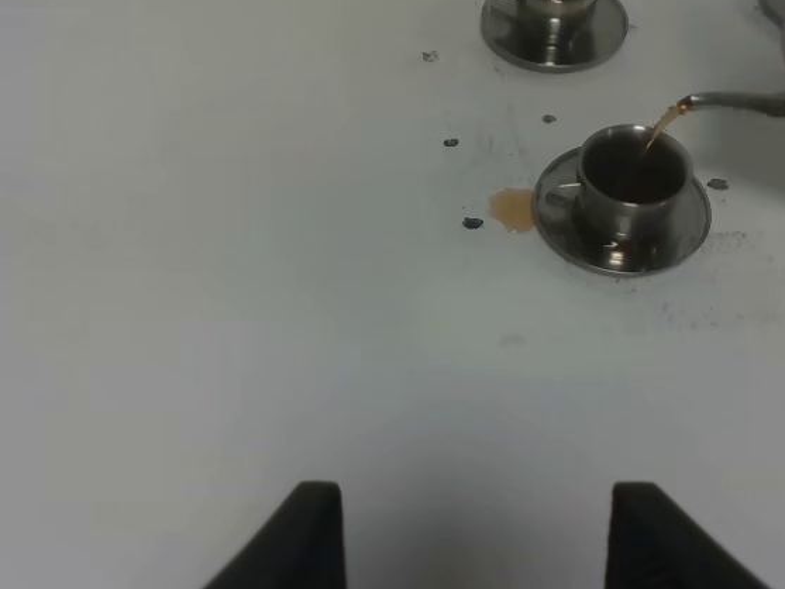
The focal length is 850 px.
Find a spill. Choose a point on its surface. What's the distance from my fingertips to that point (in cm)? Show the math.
Where the fingertips would meet: pixel (482, 512), depth ≈ 12.4 cm
Spill: pixel (510, 210), depth ≈ 46.1 cm
Forward = object depth − fingertip depth = 46.1 − 12.4 = 33.7 cm
Right of the fingertips ≈ 2.5 cm
Down from the fingertips ≈ -8.1 cm
Total distance = √(forward² + right² + down²) = √(33.7² + 2.5² + (-8.1)²) = 34.7 cm
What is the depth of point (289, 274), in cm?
43.1
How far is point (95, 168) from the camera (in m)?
0.469
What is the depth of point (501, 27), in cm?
54.0
